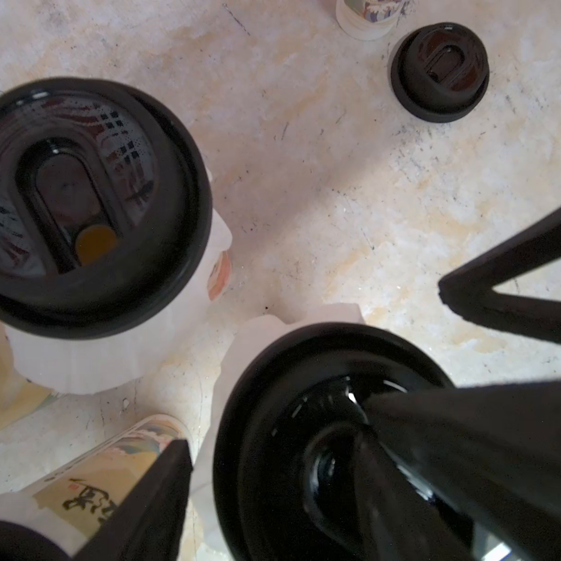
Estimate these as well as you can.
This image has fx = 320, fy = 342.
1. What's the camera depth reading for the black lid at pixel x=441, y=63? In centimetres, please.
29.0 centimeters
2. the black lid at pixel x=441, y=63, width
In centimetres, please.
8.5 centimeters
